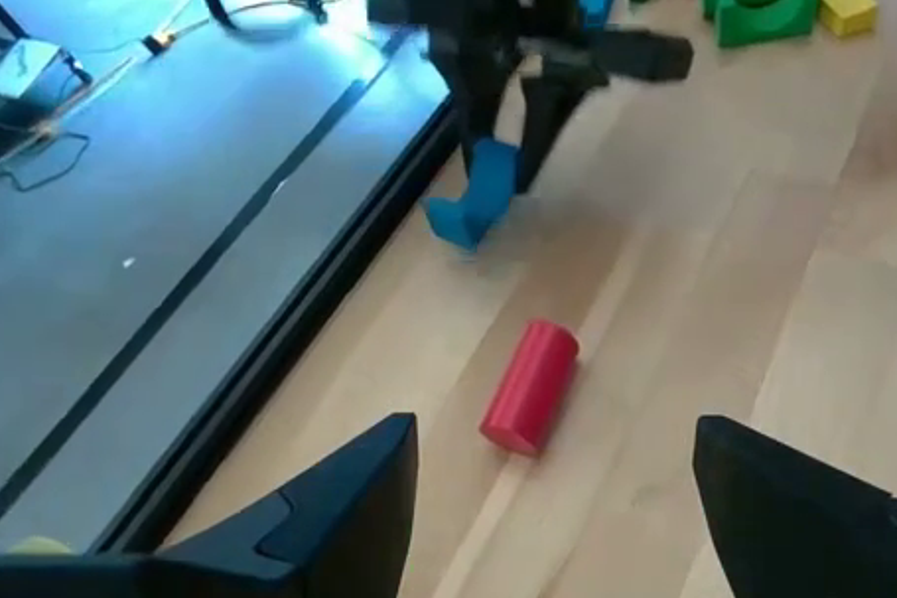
If the red cylinder were picked up and set down at the green block at pixel (746, 24), it would have traveled across the image to the right.
the green block at pixel (746, 24) is the destination; in depth from the camera, the red cylinder goes farther
For the red cylinder versus the green block at pixel (746, 24) in the camera frame, the vertical direction is down.
